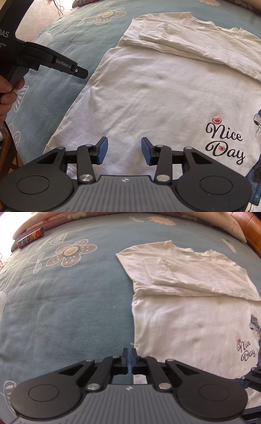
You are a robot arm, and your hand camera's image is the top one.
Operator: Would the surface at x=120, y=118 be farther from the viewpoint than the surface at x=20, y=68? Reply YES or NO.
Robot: YES
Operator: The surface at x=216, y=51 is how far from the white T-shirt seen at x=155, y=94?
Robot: 16.7 centimeters
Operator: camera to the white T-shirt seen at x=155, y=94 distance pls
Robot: 19.9 centimeters
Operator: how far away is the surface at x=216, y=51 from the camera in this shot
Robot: 20.8 centimeters
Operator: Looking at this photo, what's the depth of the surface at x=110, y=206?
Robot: 3.8 centimeters
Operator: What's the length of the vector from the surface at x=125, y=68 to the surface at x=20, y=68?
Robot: 18.0 centimeters
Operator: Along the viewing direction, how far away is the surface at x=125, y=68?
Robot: 24.0 centimeters
